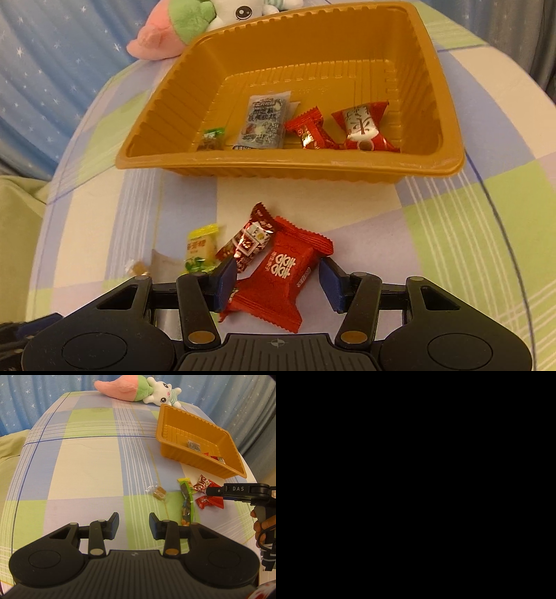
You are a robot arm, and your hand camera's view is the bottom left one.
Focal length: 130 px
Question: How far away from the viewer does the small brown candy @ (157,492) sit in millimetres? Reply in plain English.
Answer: That's 238 millimetres.

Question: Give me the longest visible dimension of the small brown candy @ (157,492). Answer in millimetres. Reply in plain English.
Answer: I'd guess 39 millimetres.

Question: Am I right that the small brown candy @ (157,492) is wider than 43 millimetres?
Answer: no

